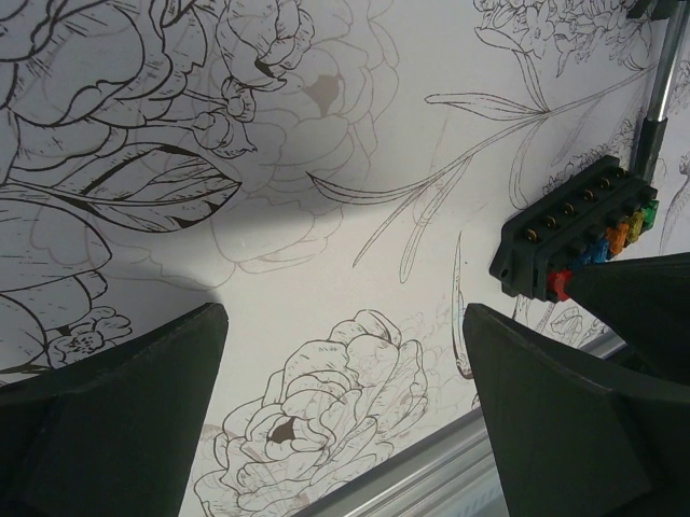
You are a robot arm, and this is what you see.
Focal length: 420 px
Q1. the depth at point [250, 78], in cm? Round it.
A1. 12cm.

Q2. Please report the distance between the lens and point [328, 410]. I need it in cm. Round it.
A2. 22cm.

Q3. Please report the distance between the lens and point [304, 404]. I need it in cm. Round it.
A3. 20cm.

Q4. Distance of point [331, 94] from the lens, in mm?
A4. 140mm.

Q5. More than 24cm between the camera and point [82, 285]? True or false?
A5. False.

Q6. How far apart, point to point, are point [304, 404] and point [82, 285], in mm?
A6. 116mm.

